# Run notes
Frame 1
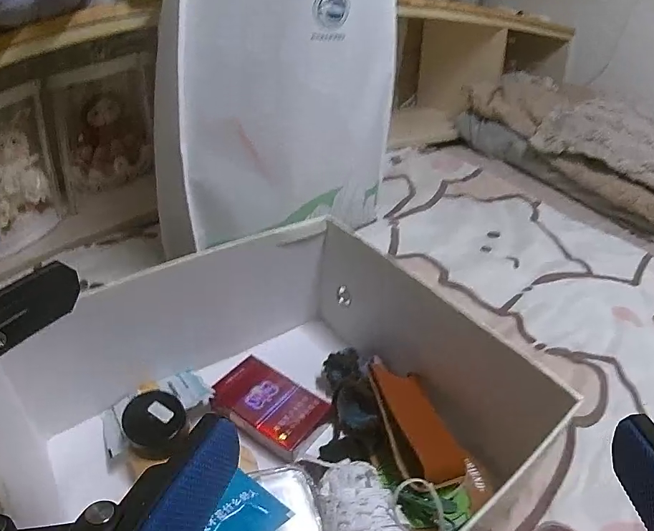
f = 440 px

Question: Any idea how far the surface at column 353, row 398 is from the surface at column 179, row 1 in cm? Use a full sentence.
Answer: The real-world distance between the surface at column 353, row 398 and the surface at column 179, row 1 is approximately 36.7 centimeters.

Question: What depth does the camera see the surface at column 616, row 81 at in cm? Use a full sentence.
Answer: The surface at column 616, row 81 sits 93.1 centimeters from the camera.

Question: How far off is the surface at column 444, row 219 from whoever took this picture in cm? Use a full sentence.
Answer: Looking through the camera, the surface at column 444, row 219 is about 61.4 centimeters away.

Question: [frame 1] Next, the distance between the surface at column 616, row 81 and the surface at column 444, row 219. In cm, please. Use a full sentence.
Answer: The 3D distance between the surface at column 616, row 81 and the surface at column 444, row 219 comes to 80.2 centimeters.

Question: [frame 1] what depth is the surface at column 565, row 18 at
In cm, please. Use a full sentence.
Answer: The scene depth at the surface at column 565, row 18 is 98.5 centimeters.

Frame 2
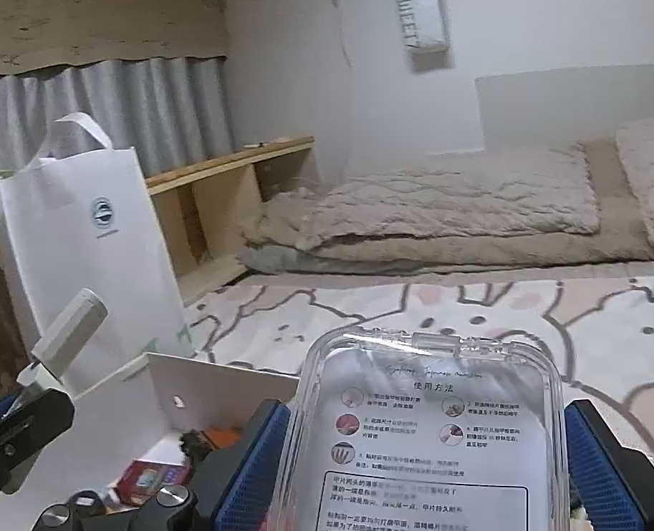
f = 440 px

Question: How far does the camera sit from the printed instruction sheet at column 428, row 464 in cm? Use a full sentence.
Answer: The printed instruction sheet at column 428, row 464 has a depth from the camera of 10.2 centimeters.

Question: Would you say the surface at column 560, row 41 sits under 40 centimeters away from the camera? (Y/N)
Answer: N

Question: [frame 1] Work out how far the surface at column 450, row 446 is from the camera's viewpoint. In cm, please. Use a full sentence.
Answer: The surface at column 450, row 446 has a depth from the camera of 28.2 centimeters.

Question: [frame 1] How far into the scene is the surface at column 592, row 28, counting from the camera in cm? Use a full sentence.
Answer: From the look of it, the surface at column 592, row 28 is 92.9 centimeters from the camera.

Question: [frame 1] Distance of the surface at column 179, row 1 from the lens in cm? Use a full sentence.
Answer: The estimated depth of the surface at column 179, row 1 from the camera is 32.2 centimeters.

